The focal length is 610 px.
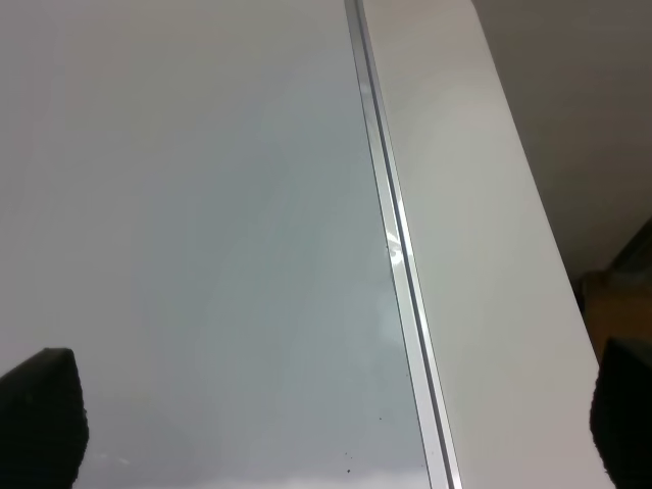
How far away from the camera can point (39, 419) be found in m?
0.100

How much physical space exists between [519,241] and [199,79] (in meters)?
0.293

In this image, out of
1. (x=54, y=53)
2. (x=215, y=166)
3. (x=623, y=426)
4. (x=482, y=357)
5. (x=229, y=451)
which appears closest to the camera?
(x=623, y=426)

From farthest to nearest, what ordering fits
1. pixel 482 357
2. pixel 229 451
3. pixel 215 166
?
pixel 215 166 > pixel 482 357 > pixel 229 451

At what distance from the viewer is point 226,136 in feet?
1.591

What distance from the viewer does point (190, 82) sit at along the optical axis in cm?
51.8

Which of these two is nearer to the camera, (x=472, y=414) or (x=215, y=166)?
(x=472, y=414)

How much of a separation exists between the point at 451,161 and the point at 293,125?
0.430ft

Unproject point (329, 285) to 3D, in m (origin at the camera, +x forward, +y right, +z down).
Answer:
(0.414, 0.002, 0.028)

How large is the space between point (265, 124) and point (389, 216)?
0.130 meters

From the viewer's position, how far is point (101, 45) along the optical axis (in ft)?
1.753

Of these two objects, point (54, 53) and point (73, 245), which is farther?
point (54, 53)

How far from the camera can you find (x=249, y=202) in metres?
0.448

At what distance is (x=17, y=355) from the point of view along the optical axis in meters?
0.363

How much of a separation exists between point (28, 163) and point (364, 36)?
318 mm

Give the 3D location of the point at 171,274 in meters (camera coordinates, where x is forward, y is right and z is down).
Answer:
(0.406, -0.102, 0.020)

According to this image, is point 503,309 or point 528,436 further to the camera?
point 503,309

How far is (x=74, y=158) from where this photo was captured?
0.455 m

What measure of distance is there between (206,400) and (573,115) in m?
0.673

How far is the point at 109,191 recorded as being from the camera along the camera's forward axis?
0.441 m

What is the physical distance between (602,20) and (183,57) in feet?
1.558

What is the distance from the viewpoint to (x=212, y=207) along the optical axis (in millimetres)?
442

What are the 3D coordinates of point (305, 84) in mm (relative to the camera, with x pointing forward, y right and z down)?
(533, -18, -138)
